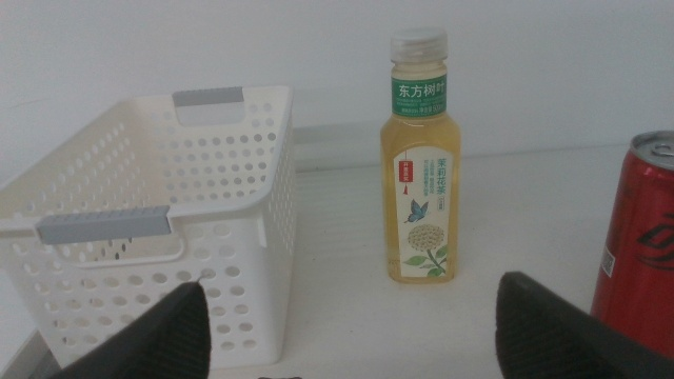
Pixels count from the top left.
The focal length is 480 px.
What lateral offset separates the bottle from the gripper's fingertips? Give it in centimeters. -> Maybe 5.5 centimetres right.
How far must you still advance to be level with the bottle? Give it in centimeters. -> 23.1 centimetres.
